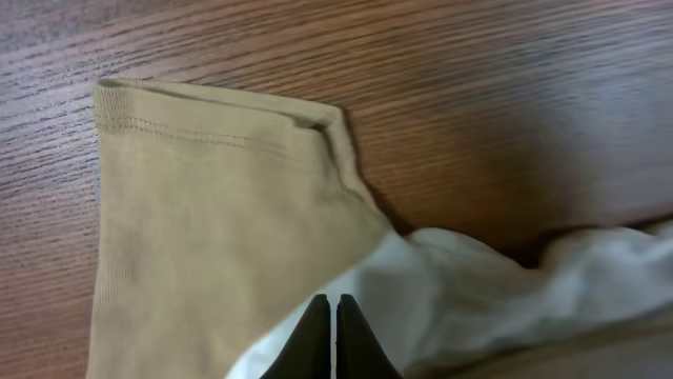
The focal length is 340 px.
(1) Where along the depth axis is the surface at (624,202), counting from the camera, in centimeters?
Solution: 13.4
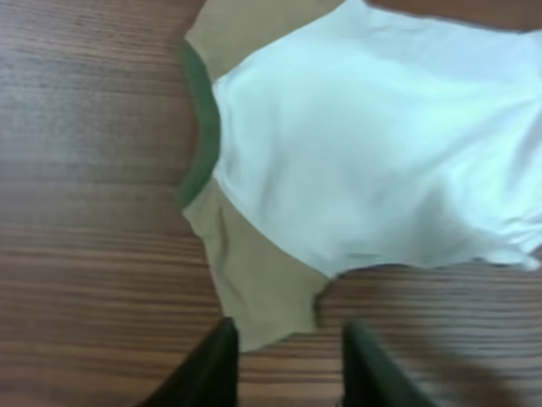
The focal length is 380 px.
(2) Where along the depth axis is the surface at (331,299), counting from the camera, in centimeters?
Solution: 31.7
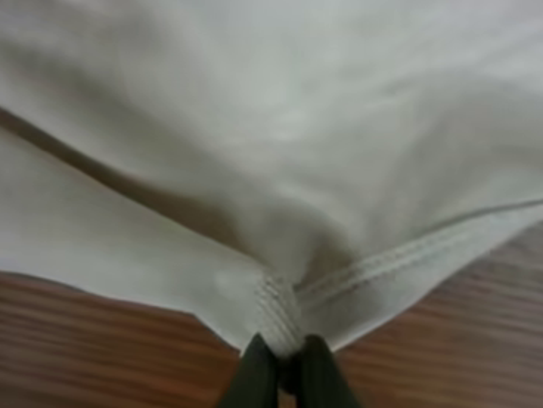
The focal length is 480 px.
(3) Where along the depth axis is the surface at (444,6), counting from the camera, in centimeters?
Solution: 9.2
